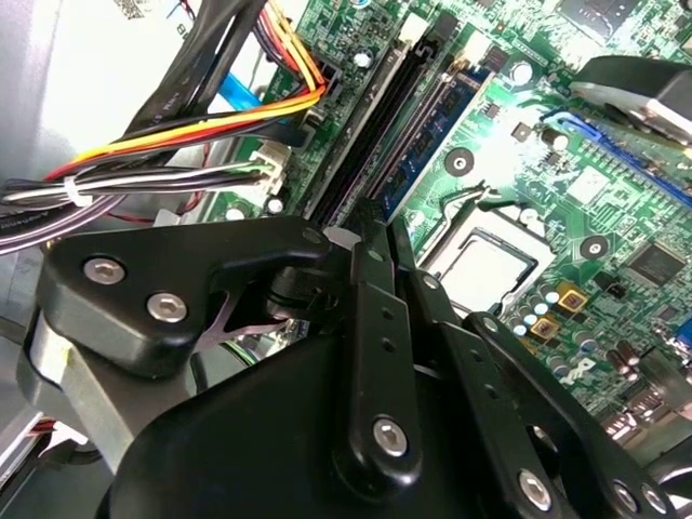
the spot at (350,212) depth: 0.18 meters
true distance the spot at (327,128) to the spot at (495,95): 0.07 meters
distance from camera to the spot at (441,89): 0.16 meters
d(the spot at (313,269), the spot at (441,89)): 0.09 meters
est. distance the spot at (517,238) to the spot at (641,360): 0.10 meters
